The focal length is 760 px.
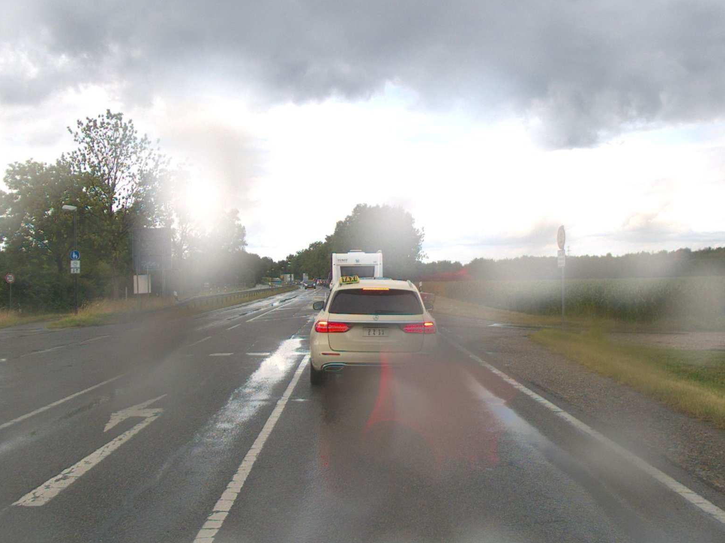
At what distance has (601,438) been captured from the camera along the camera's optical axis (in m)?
6.91

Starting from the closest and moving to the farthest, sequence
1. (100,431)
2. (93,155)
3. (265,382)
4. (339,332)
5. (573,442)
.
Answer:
(573,442)
(100,431)
(339,332)
(265,382)
(93,155)

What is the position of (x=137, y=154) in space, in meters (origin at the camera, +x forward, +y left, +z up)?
(47.67, 14.24, 7.06)

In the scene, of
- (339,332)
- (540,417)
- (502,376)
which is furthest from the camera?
(502,376)

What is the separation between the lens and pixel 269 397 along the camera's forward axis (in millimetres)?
9305

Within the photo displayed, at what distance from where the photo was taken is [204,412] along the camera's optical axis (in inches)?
328

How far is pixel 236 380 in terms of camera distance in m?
11.1

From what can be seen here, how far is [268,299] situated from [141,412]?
65100mm

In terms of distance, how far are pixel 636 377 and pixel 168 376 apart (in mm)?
7462

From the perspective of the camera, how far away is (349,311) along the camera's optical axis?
9.95 m

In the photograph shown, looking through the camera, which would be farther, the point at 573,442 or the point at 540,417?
the point at 540,417

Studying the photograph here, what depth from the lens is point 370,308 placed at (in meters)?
9.93

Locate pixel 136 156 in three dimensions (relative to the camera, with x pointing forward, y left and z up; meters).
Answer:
(48.29, 14.48, 7.00)

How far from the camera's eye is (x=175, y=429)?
290 inches

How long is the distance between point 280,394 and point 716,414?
5.29m

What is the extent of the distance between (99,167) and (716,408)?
4574 cm

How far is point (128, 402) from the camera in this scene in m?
9.20

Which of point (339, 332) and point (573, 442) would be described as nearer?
point (573, 442)

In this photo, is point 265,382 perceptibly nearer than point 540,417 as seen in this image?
No

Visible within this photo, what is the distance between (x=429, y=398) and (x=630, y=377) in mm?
4541

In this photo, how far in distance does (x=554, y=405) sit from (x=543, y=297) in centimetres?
3275

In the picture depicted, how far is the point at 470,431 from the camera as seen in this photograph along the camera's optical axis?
7287mm

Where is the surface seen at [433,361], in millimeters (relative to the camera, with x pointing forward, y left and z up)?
(9880, -928, -1120)
